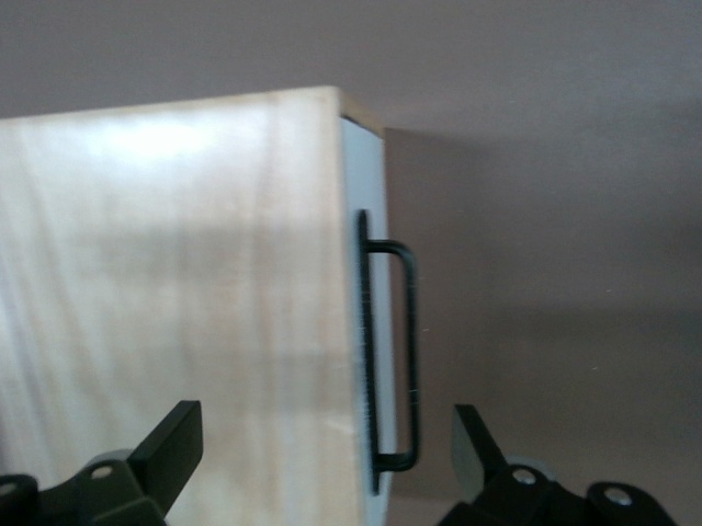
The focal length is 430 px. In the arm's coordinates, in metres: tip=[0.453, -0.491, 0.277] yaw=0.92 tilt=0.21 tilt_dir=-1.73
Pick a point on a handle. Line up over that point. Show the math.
Handle: pixel (384, 460)
Going straight down, the gripper lands at: (371, 330)
Gap right in the picture ~ 0.007 m
Gap up in the picture ~ -0.104 m
Picture right, in the arm's axes = (cos(yaw), sin(yaw)) = (cos(0.92), sin(0.92)) = (0.606, 0.796)
Picture up, in the arm's axes = (-sin(yaw), cos(yaw)) = (-0.796, 0.606)
Move = gap right * picture right + gap up * picture up = 0.007 * (0.606, 0.796) + (-0.104) * (-0.796, 0.606) = (0.087, -0.057) m
Target = tip + move = (0.453, -0.491) + (0.087, -0.057) = (0.540, -0.548) m
Length of the move = sqrt(0.087**2 + (-0.057)**2) = 0.104 m
Lined up already (within 0.02 m)? 0.104 >= 0.02, so no
